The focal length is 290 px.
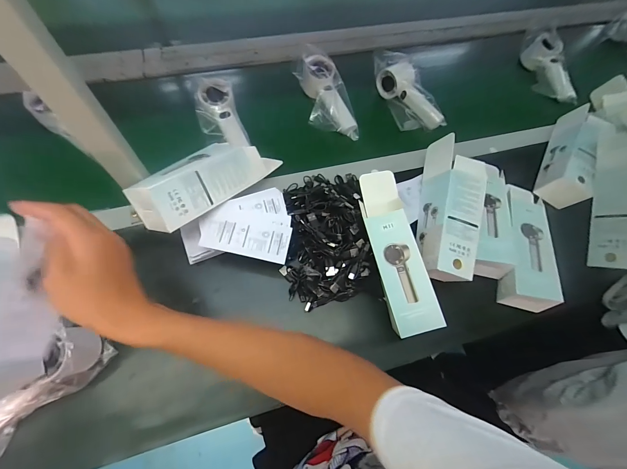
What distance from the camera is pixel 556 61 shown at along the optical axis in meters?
0.666

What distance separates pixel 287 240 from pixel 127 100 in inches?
18.78

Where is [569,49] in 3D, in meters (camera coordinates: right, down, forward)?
(0.832, -0.602, 0.933)

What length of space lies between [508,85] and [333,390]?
2.792ft

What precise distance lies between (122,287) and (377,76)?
0.605 meters

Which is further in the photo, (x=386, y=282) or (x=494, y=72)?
(x=494, y=72)

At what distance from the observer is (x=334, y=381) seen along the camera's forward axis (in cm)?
28.9

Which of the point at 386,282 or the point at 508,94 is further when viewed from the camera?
the point at 508,94

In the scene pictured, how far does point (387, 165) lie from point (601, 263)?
1.219 feet

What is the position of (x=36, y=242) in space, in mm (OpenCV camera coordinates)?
(-234, 7, 242)

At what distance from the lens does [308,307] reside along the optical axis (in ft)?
1.346

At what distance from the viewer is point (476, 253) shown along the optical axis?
0.415 metres

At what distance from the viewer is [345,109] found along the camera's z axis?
54.9 centimetres

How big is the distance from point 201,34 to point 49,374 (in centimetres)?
102.0

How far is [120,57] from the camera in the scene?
59.6 centimetres

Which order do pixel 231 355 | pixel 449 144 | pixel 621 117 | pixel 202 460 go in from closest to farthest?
pixel 231 355, pixel 449 144, pixel 621 117, pixel 202 460

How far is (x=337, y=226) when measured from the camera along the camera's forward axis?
43.7 centimetres

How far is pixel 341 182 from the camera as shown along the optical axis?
0.502 m

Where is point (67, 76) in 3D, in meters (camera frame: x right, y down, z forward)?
(-0.211, -0.136, 0.246)

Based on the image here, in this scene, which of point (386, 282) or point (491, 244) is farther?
point (491, 244)

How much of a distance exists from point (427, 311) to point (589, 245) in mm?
339

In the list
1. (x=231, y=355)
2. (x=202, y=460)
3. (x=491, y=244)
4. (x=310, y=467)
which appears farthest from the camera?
(x=202, y=460)

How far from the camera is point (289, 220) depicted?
16.39 inches
